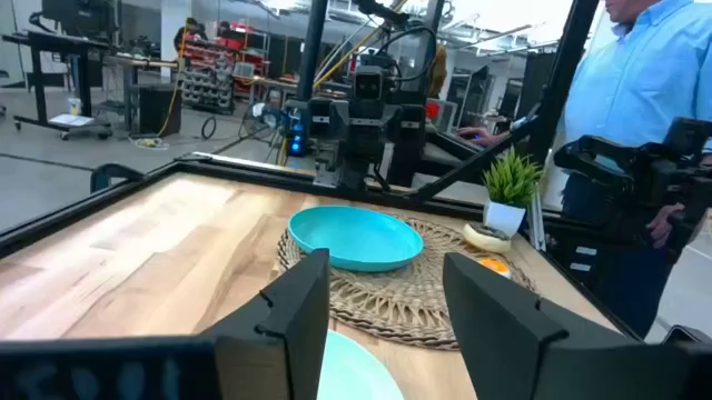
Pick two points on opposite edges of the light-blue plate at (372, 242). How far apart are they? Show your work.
Actual size: about 17.1 cm
Opposite edges: (289, 227), (420, 249)
Apparent size = sqrt((420 - 289)^2 + (249 - 227)^2) = 133 px
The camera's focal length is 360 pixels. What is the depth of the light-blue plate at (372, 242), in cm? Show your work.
Distance = focal length * actual size / apparent size = 360 * 17.1 / 133 = 46.3 cm
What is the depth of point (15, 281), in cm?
31.6
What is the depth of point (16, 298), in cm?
29.9
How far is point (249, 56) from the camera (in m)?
3.94
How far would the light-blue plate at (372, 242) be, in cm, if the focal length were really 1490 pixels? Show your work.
Distance = focal length * actual size / apparent size = 1490 * 17.1 / 133 = 191.6 cm
